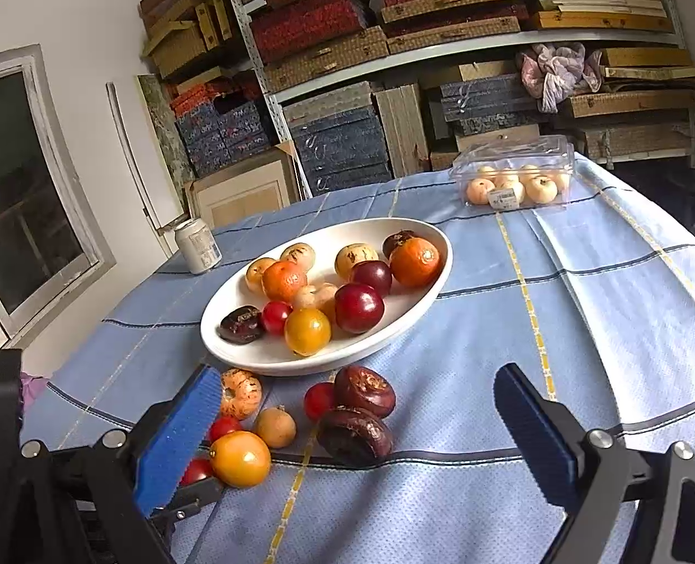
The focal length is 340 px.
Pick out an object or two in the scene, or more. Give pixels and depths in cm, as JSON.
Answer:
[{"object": "white can", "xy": [197, 244], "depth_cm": 53.8}, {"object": "white oval plate", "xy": [418, 308], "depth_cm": 23.7}, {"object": "orange", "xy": [241, 459], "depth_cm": 17.7}]

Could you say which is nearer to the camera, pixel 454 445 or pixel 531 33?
pixel 454 445

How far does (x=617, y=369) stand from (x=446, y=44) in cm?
129.2

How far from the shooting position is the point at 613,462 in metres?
0.050

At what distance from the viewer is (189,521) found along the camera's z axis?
0.552 feet

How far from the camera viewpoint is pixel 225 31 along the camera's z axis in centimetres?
121.9

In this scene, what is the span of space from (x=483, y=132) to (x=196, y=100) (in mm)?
1409

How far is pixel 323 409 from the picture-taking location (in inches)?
8.02

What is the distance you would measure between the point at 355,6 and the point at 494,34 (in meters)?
0.538

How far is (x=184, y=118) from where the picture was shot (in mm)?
1526

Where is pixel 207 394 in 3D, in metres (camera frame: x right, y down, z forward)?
(-0.046, 0.038, 0.102)

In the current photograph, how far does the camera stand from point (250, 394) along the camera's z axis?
9.19 inches

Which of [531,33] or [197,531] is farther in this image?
[531,33]

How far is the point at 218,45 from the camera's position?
1.268 m

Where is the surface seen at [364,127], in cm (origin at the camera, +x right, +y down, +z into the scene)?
(6.6, -64.5, 131.6)

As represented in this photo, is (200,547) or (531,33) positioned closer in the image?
(200,547)

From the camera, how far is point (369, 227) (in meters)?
0.421

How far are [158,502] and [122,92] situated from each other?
184.8 centimetres
